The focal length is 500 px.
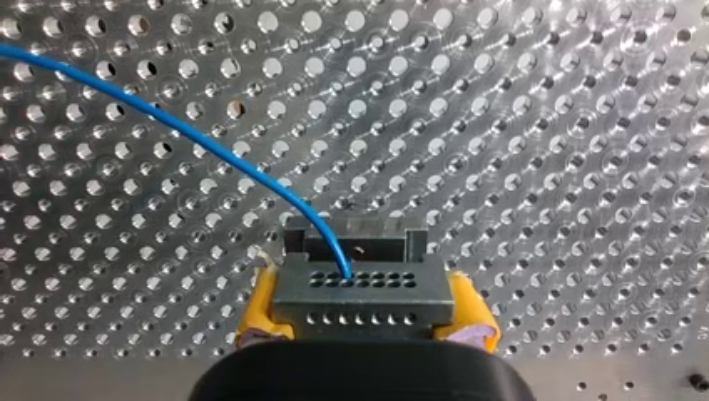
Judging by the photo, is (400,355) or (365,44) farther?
(365,44)

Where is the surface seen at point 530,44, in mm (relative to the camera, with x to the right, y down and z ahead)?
(80, -79, 233)

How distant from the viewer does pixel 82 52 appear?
9.42 inches

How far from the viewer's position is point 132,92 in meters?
0.248

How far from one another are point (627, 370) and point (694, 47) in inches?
7.51

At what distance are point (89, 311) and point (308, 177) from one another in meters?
0.160

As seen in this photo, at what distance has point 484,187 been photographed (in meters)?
0.263

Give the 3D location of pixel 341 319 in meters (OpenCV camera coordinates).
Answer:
(-0.004, 0.028, 0.132)

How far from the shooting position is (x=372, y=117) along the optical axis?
9.80 inches

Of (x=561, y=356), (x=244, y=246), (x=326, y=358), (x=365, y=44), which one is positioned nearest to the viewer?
(x=326, y=358)

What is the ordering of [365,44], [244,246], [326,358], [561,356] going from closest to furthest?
[326,358], [365,44], [244,246], [561,356]

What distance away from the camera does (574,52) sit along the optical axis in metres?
0.234

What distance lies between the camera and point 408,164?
0.849 ft

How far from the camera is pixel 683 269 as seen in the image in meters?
0.281

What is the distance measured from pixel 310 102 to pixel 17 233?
0.592ft

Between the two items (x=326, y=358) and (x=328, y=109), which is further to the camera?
(x=328, y=109)

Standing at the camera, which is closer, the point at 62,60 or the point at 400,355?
the point at 400,355

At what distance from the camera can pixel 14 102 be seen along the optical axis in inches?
9.78

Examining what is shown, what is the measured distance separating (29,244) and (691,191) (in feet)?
1.175

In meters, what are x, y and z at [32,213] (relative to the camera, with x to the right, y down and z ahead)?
(-0.176, -0.001, 0.274)

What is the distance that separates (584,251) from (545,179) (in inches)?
1.96

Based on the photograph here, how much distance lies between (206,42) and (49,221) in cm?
13.5

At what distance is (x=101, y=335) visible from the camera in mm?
310
